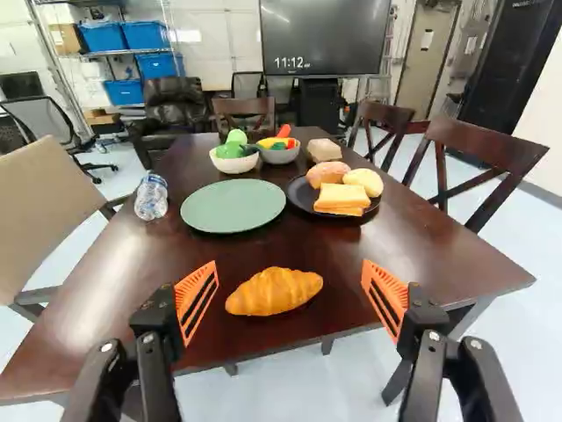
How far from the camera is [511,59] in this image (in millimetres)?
2241

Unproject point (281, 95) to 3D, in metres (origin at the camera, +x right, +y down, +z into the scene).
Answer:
(-0.136, -2.082, 3.521)

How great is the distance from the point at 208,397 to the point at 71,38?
3760 millimetres

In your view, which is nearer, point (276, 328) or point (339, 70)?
point (276, 328)

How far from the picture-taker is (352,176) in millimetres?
572

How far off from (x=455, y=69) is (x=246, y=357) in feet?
20.184

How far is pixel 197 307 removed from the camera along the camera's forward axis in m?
0.147

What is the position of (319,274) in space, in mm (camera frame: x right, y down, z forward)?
(51, 95, 361)

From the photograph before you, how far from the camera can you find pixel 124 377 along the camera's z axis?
0.345 ft

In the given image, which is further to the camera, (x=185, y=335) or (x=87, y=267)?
(x=87, y=267)

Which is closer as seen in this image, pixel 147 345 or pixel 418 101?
pixel 147 345

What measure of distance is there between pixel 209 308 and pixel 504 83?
3.735 metres

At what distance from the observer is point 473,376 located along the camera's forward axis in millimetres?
94

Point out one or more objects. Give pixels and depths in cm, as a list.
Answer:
- grey bowl (279,157): 73.6 cm
- croissant (274,292): 28.6 cm
- wooden table (430,251): 40.1 cm
- black plate (300,200): 56.1 cm
- white bowl (234,164): 66.9 cm
- bottle (151,198): 48.0 cm

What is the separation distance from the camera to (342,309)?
0.308 m

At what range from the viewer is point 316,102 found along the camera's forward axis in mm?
3388

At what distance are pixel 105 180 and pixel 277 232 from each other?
296.6 centimetres

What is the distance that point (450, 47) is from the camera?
3.967 metres
